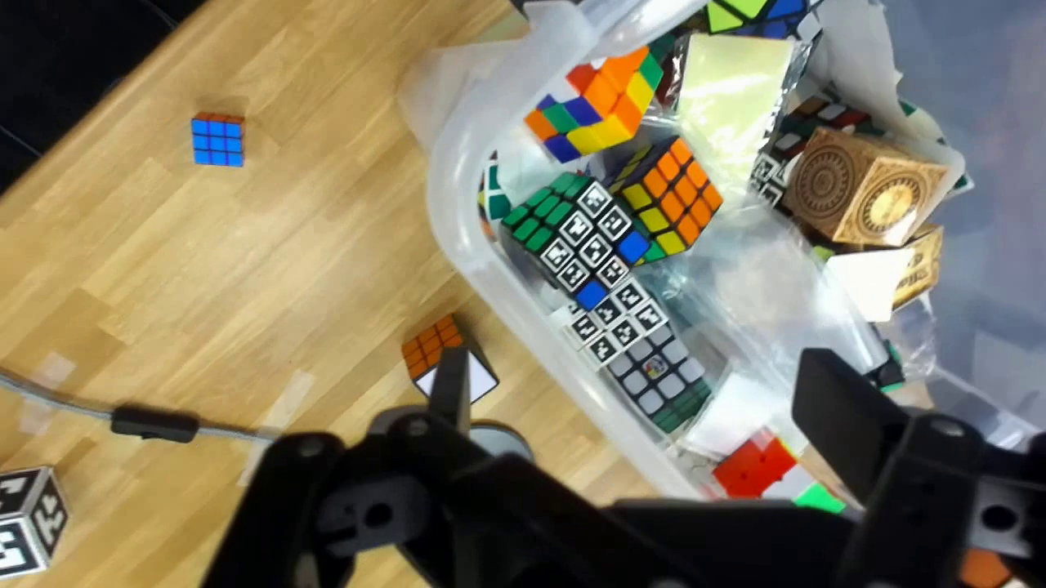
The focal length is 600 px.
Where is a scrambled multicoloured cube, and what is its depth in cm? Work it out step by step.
Position in the image: (586, 117)
Endpoints: (530, 129), (659, 82)
Span in pixels = sqrt((659 - 530)**2 + (129 - 82)**2) = 137 px
True span ~ 7.9 cm
Depth = focal length * true span / span in pixels = 600 * 7.9 / 137 = 34.6 cm
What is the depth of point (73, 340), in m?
0.441
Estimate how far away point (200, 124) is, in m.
0.403
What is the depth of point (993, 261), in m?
0.456
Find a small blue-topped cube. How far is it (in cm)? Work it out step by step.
Position in the image: (216, 127)
Endpoints: (216, 165), (217, 114)
Span in pixels = sqrt((217 - 216)**2 + (165 - 114)**2) = 51 px
True span ~ 3.4 cm
Depth = focal length * true span / span in pixels = 600 * 3.4 / 51 = 40.0 cm
